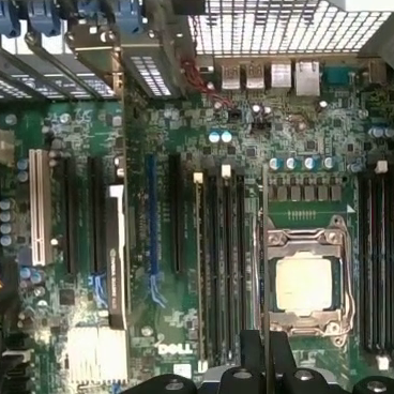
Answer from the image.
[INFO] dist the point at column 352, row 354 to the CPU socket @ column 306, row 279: 7.1 centimeters.
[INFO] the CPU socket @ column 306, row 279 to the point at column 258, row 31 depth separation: 6.4 centimeters.
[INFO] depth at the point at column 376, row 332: 31.0 centimeters.
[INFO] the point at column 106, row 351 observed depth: 32.1 centimeters.
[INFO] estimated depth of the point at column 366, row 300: 31.4 centimeters.
